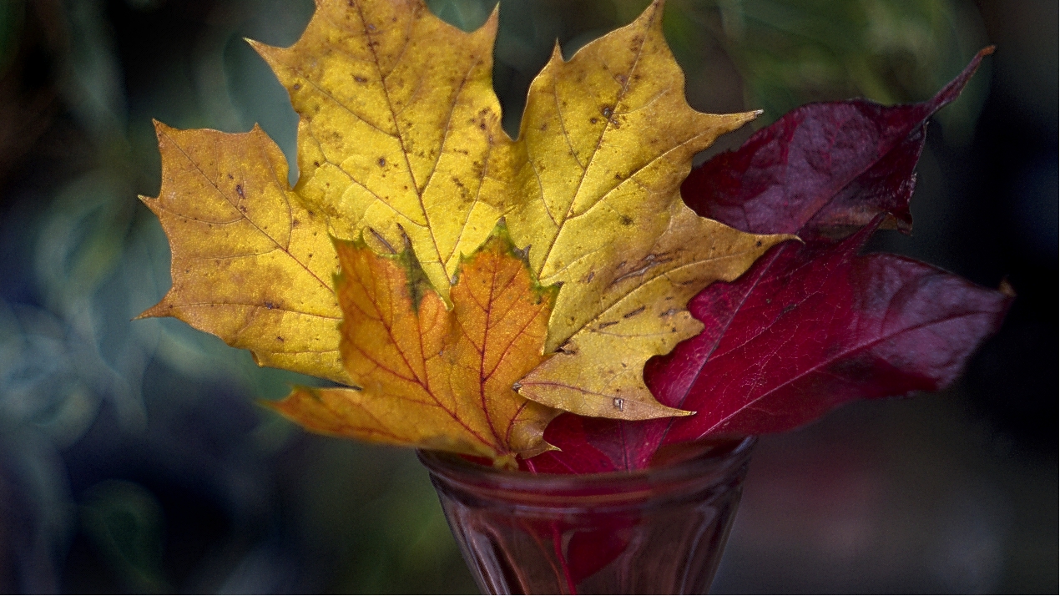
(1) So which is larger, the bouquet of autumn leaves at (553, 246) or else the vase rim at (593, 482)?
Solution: the bouquet of autumn leaves
